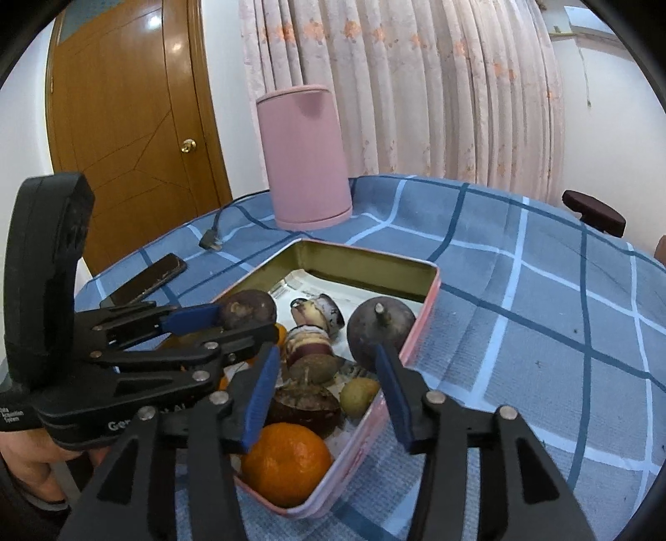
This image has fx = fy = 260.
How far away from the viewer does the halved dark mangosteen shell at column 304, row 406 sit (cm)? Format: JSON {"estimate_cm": 12.6}
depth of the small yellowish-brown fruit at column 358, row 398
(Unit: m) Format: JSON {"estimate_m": 0.133}
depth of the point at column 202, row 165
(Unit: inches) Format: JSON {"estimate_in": 35.1}
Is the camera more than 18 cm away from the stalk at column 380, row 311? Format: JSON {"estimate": false}
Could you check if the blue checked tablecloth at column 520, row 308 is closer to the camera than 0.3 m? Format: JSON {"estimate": true}
